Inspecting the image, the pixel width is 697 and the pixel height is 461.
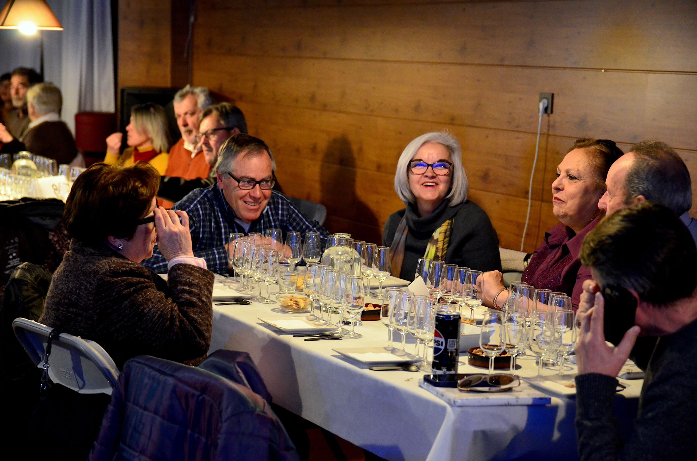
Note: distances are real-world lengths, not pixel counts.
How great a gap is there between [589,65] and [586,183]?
1.02 meters

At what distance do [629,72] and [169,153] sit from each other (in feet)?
13.0

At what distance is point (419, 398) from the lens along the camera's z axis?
1905mm

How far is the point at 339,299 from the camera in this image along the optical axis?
236cm

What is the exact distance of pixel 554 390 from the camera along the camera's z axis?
1.96 meters

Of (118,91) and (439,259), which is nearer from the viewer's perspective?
(439,259)

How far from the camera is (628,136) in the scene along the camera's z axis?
3.74 metres

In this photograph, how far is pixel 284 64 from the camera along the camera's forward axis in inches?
232

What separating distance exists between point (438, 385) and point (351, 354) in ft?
1.11

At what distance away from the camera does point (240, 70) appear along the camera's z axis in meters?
6.36

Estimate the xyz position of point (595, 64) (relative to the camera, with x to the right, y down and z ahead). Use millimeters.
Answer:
(1257, -847, 3850)

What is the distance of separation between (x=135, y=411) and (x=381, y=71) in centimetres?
379

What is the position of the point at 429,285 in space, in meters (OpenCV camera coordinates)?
(0.29, 0.19, 2.64)

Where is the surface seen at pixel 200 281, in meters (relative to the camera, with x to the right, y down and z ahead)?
(-0.46, 0.16, 2.36)

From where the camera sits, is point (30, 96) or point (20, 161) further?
point (30, 96)

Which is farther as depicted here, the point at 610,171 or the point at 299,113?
the point at 299,113

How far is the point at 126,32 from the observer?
707cm

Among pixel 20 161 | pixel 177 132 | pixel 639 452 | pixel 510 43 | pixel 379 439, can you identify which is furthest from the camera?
pixel 177 132

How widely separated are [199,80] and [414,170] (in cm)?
363

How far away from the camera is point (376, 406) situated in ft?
6.67

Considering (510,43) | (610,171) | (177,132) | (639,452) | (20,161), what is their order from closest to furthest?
(639,452)
(610,171)
(510,43)
(20,161)
(177,132)

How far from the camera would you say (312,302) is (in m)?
2.67

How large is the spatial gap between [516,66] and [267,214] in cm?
166
